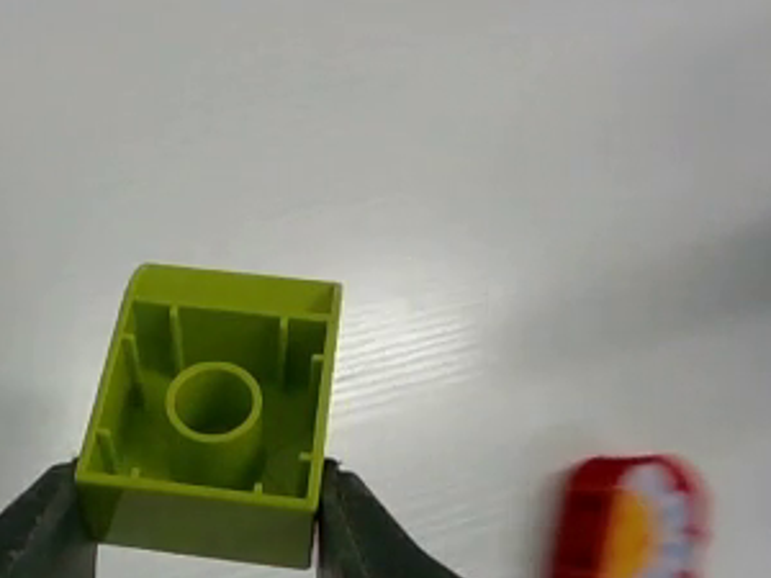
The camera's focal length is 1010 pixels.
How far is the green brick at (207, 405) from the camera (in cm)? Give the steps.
Real span ≈ 4.3 cm
Opposite edges: (190, 554), (223, 274)
Span in pixels = sqrt((223 - 190)^2 + (554 - 274)^2) = 282 px
Depth = focal length * real span / span in pixels = 1010 * 4.3 / 282 = 15.4 cm
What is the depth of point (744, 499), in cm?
39.5
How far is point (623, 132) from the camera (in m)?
0.396
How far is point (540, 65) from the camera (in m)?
0.388
